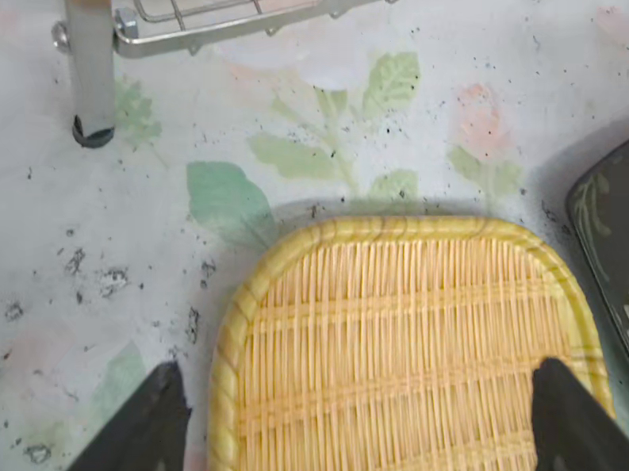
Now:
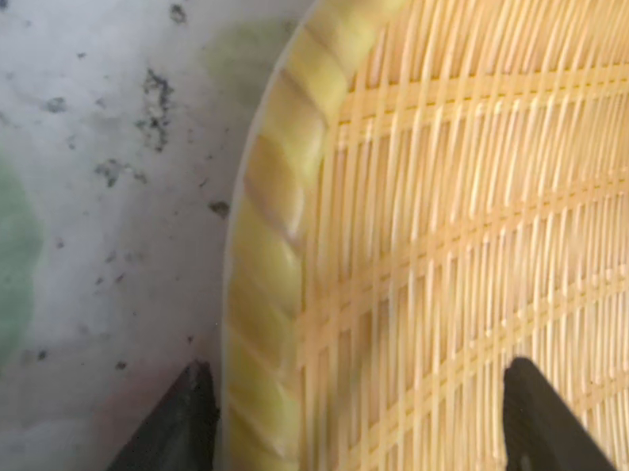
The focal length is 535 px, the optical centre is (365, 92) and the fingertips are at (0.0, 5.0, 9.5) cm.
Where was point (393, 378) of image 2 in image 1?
[309, 470]
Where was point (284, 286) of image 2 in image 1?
[230, 386]
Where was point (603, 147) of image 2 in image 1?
[472, 340]
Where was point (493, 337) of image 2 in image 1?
[396, 470]
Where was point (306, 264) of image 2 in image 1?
[243, 383]
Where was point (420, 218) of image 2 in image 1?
[321, 376]
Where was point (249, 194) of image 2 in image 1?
[218, 351]
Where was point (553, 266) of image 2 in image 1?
[446, 427]
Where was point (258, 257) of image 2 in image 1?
[221, 373]
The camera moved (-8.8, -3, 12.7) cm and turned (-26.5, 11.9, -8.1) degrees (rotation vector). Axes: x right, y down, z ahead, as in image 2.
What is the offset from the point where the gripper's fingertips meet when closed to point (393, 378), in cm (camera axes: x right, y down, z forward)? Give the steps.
Match in image 1: (309, 470)
Lens distortion: small
Without the rotation = (309, 470) rotated by (26.5, -11.9, 8.1) degrees = (181, 167)
Shift in x = 181 - 393 = -212 px
Pixels from centre = 181 - 365 = -184 px
Depth = (focal length × move right - pixels from centre × move ahead) / shift = (535 × (-8.8) - (-184) × 12.7) / (-212) = (-4708 - (-2336.8)) / (-212) = -2371.2 / (-212) = 11.2 cm
Right of the camera ≈ 0.6 cm
Down from the camera ≈ 5.6 cm
Offset = (right, down, depth) - fingertips = (0.6, 5.6, 11.2) - (0.0, 5.0, 9.5) = (0.6, 0.6, 1.7) cm
Between the fingers? maybe
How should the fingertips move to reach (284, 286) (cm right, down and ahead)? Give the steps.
Match in image 1: (230, 386)
Lens distortion: small, but non-square pixels can throw off triangulation
Depth ≈ 7.7 cm
Right of the camera ≈ -1.2 cm
Down from the camera ≈ 2.6 cm
Offset = (right, down, depth) - fingertips = (-1.2, 2.6, 7.7) - (0.0, 5.0, 9.5) = (-1.2, -2.4, -1.8) cm
Between the fingers? no
